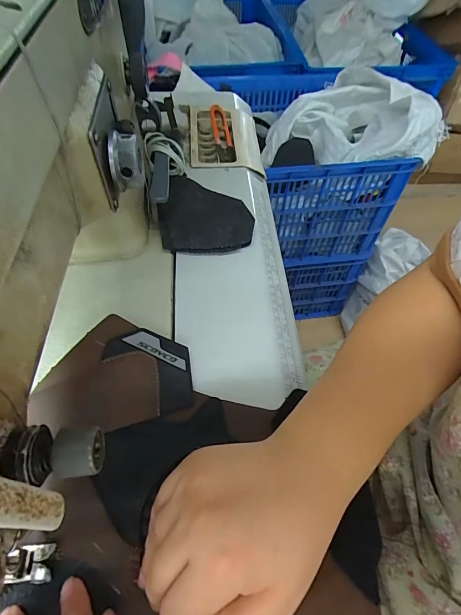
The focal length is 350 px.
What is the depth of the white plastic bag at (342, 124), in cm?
80.0
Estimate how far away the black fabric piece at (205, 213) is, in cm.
41.1
